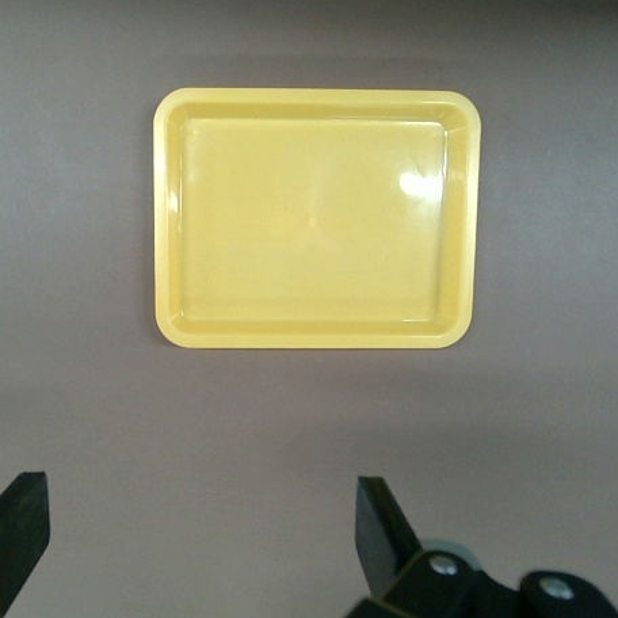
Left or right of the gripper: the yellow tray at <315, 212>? Right
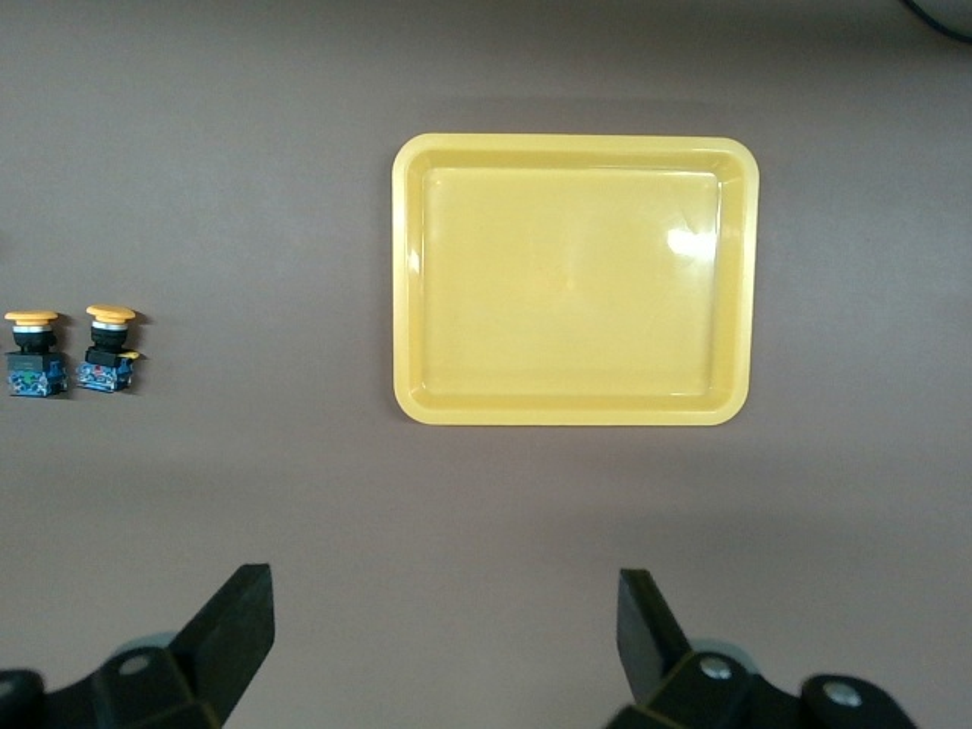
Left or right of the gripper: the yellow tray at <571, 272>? Right
